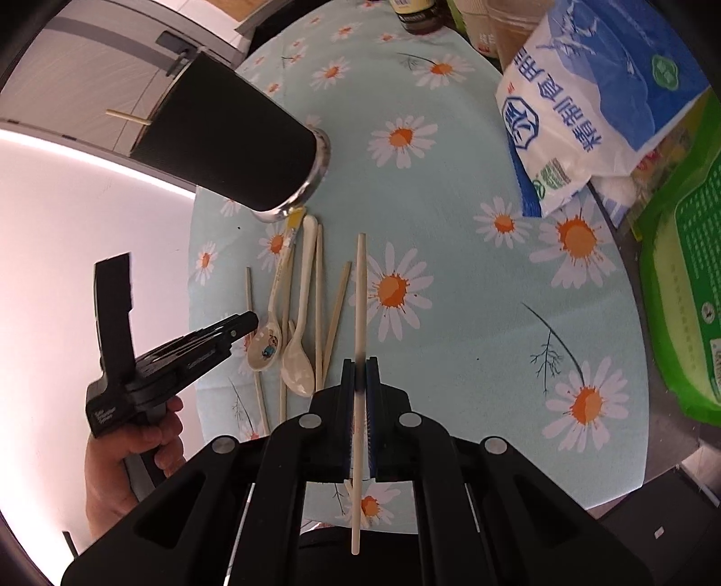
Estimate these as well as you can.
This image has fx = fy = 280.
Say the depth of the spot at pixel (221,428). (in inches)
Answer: 11 inches
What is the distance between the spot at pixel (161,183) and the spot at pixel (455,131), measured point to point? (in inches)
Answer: 71 inches
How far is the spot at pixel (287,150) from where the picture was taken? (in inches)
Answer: 8 inches
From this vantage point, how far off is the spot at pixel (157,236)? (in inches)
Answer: 49 inches
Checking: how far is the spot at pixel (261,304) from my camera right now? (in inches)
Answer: 10 inches
